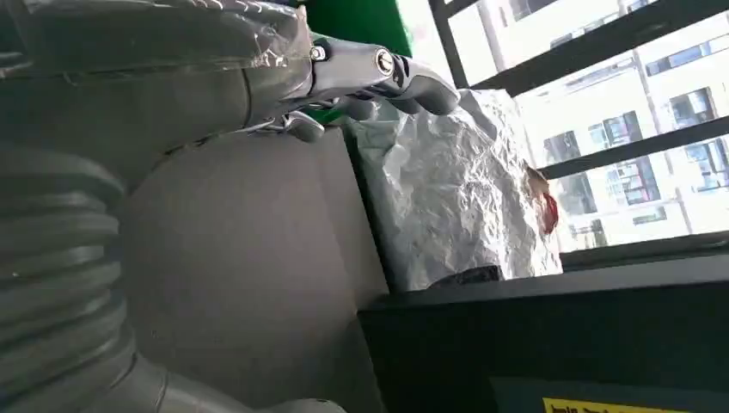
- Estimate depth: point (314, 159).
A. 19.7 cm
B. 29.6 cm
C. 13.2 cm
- B
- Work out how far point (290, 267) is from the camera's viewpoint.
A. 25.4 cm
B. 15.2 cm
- A
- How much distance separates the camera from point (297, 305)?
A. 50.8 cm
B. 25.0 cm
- B
